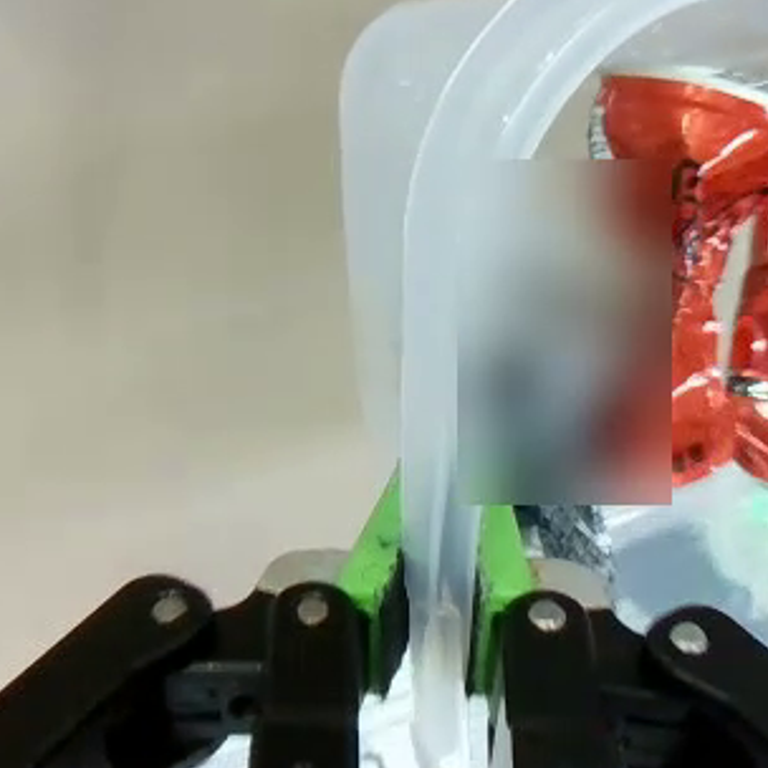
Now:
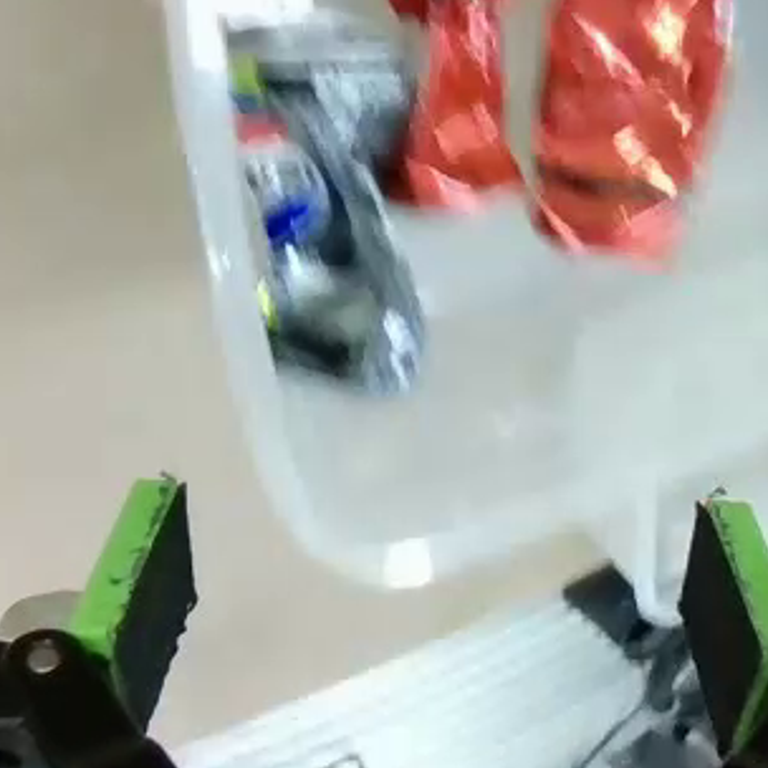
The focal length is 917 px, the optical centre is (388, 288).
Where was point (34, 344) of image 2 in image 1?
[4, 171]
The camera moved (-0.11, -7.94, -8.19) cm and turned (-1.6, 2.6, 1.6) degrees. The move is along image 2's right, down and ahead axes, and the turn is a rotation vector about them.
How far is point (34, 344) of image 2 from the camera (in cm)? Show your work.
Same point in image 1: (4, 171)
Lens distortion: too large to triangulate
Depth ≈ 42.0 cm
